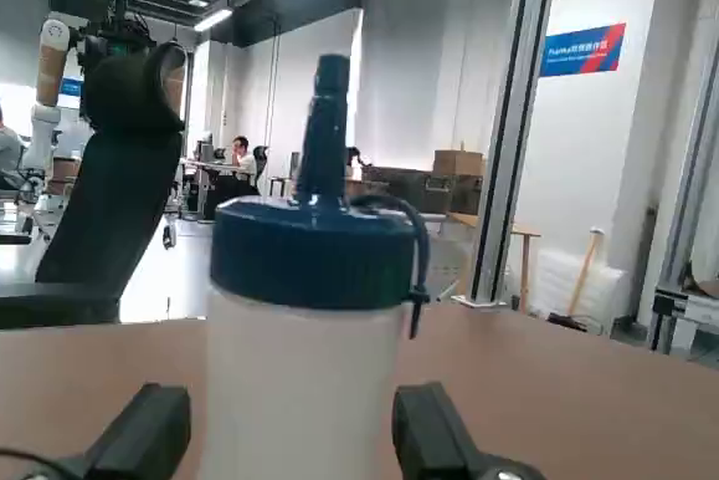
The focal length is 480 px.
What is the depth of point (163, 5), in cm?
608.9
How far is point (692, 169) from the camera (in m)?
1.062
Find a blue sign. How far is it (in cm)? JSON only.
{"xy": [586, 50], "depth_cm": 323.6}
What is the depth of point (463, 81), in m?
4.405
